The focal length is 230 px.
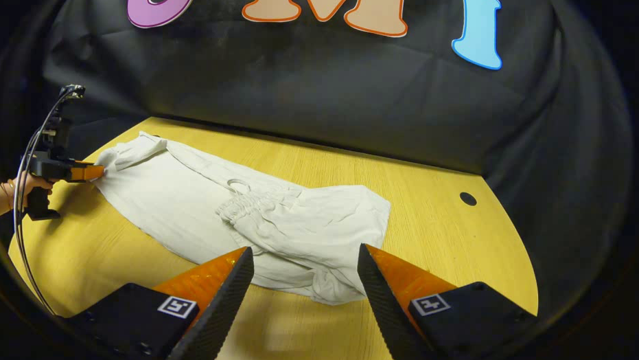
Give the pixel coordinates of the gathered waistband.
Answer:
[263, 211]

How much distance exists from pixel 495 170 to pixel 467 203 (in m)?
0.25

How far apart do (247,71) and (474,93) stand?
1.915 ft

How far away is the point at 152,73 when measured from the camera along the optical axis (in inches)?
16.74

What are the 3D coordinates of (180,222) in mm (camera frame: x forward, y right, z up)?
(329, -243, -92)

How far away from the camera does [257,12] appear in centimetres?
33.3

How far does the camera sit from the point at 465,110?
0.46 meters

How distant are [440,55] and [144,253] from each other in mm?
748

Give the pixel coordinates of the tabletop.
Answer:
(428, 236)

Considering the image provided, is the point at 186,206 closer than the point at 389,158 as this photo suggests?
Yes

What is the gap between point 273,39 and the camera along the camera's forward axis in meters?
0.39

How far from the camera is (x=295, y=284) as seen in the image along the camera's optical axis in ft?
0.88

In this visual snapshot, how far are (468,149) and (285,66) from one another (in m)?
0.56

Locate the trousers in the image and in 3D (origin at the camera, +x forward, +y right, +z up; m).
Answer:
(174, 201), at (0.363, -0.282, -0.056)

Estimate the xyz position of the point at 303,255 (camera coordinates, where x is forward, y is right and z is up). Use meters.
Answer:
(0.274, -0.019, -0.114)

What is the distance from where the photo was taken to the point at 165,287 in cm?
8.2

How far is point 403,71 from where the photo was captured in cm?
42.4

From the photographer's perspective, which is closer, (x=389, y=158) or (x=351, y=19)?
(x=351, y=19)

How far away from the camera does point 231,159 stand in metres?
0.51
